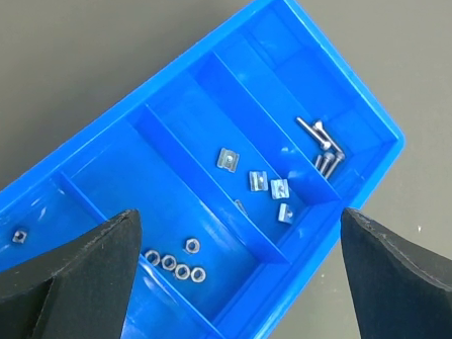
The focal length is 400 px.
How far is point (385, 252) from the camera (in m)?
0.100
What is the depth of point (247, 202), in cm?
39.5
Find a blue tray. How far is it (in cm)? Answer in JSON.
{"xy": [266, 70], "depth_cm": 43.3}
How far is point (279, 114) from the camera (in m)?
0.431
